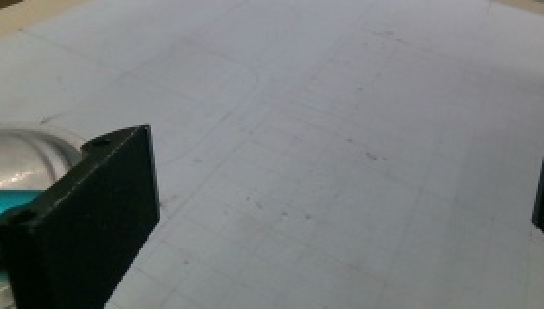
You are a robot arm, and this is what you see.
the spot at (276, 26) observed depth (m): 0.440
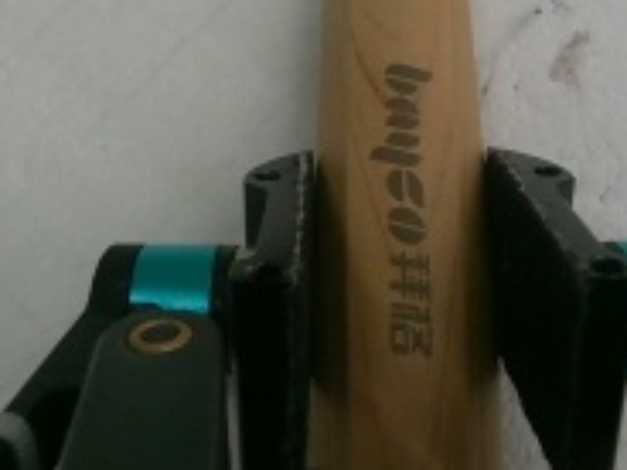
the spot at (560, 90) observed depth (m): 0.121
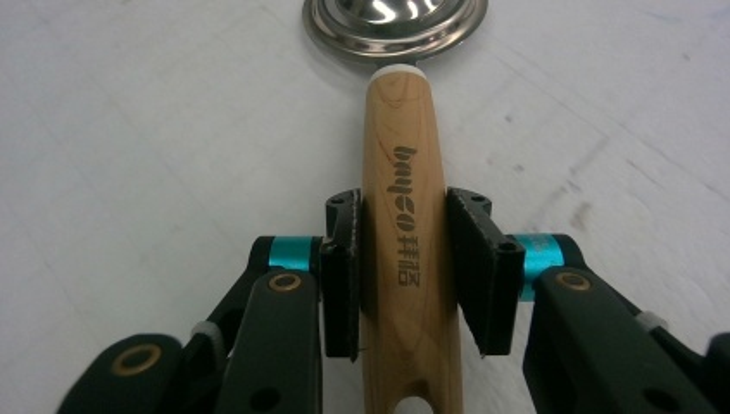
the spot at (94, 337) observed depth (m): 0.113
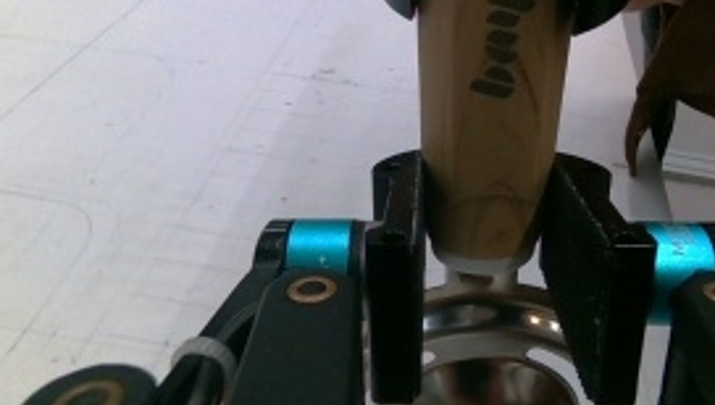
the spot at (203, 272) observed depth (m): 0.265
